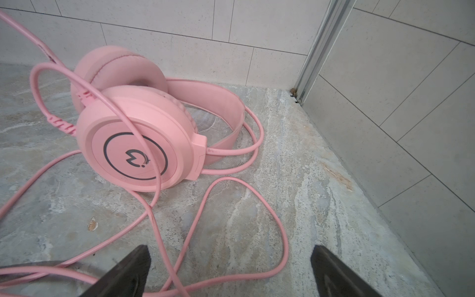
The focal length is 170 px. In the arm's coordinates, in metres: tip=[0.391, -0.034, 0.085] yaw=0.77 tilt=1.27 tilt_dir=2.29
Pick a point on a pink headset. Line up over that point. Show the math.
Pink headset: at (134, 131)
Where the gripper would land: (214, 285)
Gap right in the picture ≈ -0.073 m
Gap up in the picture ≈ 0.072 m
Picture right, in the arm's axes = (cos(yaw), sin(yaw)) = (cos(0.77), sin(0.77)) = (0.718, 0.696)
Picture up, in the arm's axes = (-sin(yaw), cos(yaw)) = (-0.696, 0.718)
Move = gap right × picture right + gap up × picture up = -0.073 × (0.718, 0.696) + 0.072 × (-0.696, 0.718) = (-0.103, 0.001) m
Target = tip + move = (0.391, -0.034) + (-0.103, 0.001) = (0.288, -0.033) m
Length of the move = √((-0.103)² + 0.001²) = 0.103 m
Lined up before moving (within 0.02 m)? 0.103 ≥ 0.02, so no
